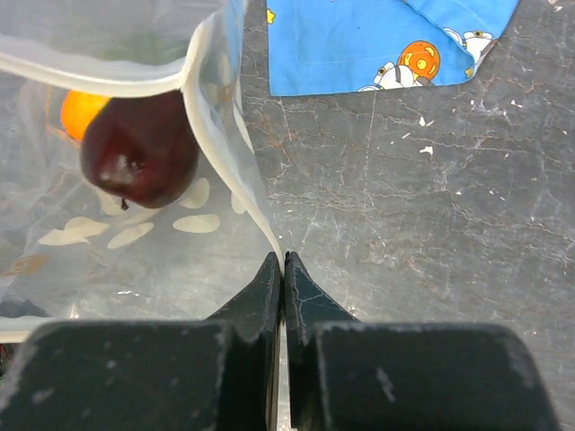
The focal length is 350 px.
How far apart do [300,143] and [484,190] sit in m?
0.166

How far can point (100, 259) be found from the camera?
1.260ft

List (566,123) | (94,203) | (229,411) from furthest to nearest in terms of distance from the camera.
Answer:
(94,203)
(566,123)
(229,411)

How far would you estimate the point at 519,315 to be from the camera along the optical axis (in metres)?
0.309

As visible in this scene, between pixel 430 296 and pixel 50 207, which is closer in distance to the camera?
pixel 430 296

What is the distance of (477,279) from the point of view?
312 millimetres

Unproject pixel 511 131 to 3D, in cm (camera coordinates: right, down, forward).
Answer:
(18.7, -7.1, 29.0)

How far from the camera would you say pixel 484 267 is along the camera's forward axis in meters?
0.309

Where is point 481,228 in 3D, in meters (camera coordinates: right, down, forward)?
(0.170, 0.010, 0.305)

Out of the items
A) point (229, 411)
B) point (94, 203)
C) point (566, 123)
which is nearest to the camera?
point (229, 411)

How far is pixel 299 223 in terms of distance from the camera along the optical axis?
33.6 centimetres

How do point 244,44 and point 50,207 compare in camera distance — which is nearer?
point 244,44

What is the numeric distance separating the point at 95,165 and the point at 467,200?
0.950ft

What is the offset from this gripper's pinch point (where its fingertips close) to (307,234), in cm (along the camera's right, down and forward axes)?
(2.1, 0.0, 18.6)

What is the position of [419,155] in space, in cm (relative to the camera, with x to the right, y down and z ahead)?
(11.5, -5.3, 30.6)

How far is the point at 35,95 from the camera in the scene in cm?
37.0

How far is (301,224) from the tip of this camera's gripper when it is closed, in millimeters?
187

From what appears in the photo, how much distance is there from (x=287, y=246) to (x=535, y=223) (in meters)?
0.218

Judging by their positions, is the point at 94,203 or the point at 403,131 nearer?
the point at 403,131

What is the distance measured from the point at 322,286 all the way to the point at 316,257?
0.030m

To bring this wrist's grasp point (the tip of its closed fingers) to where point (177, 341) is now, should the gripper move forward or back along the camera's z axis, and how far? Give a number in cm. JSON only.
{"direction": "back", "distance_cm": 11.6}

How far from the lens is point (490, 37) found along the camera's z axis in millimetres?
268

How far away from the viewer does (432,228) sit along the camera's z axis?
31.3cm

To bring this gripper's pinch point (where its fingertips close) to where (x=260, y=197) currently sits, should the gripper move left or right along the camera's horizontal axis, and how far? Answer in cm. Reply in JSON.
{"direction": "left", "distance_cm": 2.3}

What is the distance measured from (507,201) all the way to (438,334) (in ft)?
1.041

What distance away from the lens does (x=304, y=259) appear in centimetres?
34.0

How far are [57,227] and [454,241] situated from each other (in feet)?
1.358
